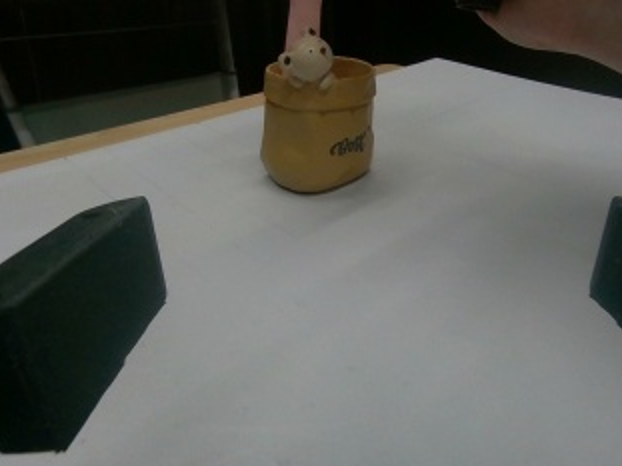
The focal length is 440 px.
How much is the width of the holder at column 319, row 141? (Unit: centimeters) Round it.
7

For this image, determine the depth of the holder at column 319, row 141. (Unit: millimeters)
287

